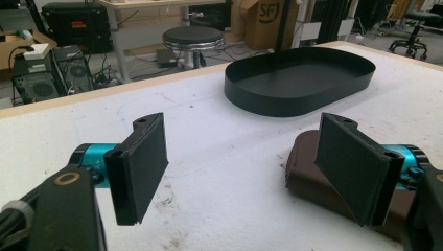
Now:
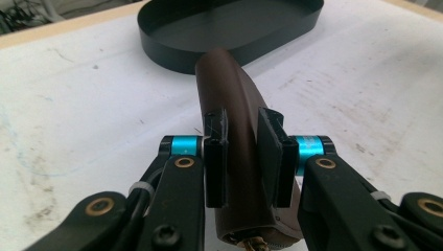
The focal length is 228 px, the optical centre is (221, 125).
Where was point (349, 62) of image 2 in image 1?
[407, 114]
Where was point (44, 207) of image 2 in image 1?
[166, 198]
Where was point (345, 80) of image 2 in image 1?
[406, 128]
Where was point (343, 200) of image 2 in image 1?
on the gripper
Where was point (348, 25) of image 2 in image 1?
[400, 86]
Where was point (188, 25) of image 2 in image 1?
[259, 81]
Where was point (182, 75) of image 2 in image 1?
[260, 116]
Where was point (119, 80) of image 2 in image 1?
[210, 116]
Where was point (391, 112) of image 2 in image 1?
out of view
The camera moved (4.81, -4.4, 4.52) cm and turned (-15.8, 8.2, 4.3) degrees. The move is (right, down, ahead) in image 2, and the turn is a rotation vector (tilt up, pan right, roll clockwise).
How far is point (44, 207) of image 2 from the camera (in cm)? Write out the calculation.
Match in image 1: (166, 198)
Lens distortion: small
Corrected for the turn = (166, 198) rotated by (15.8, -8.2, -4.3) degrees = (137, 139)
Disparity in x = 137 − 44 = 93 px
Pixels from centre = 137 − 221 = -84 px
Depth = (focal length × move right − pixels from centre × move ahead) ÷ disparity = (228 × 4.81 − (-84) × 4.52) ÷ 93 = (1096.68 − (-379.68)) ÷ 93 = 1476.36 ÷ 93 = 15.9 cm
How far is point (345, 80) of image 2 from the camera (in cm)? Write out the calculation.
Match in image 1: (406, 128)
Lens distortion: small
Corrected for the turn = (406, 128) rotated by (15.8, -8.2, -4.3) degrees = (361, 54)
Disparity in y = 54 − 80 = -26 px
Pixels from centre = 54 − 125 = -71 px
Depth = (focal length × move down − pixels from centre × move ahead) ÷ disparity = (228 × (-4.4) − (-71) × 4.52) ÷ (-26) = (-1003.2 − (-320.92)) ÷ (-26) = -682.28 ÷ (-26) = 26.2 cm
